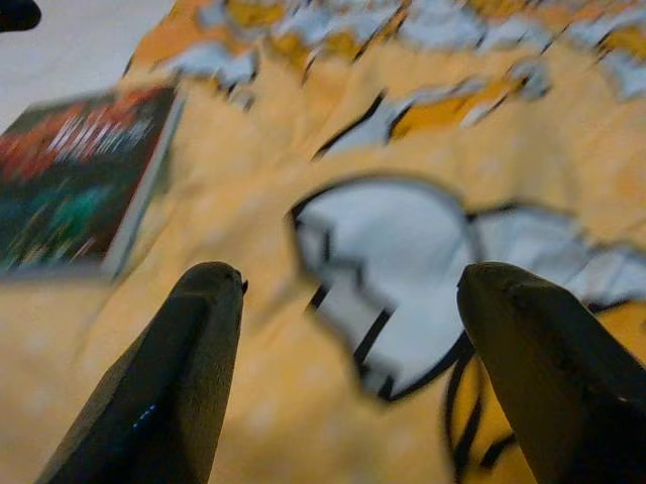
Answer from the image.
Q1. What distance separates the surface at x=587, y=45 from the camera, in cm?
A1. Roughly 43.3 cm.

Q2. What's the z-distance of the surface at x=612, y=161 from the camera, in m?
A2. I'd estimate 0.289 m.

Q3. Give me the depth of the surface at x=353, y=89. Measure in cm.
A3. Close to 35.5 cm.

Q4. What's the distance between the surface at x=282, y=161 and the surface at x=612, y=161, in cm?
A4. It comes to 23.2 cm.

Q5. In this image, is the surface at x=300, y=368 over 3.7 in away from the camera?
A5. Yes

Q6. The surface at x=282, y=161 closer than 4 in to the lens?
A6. No

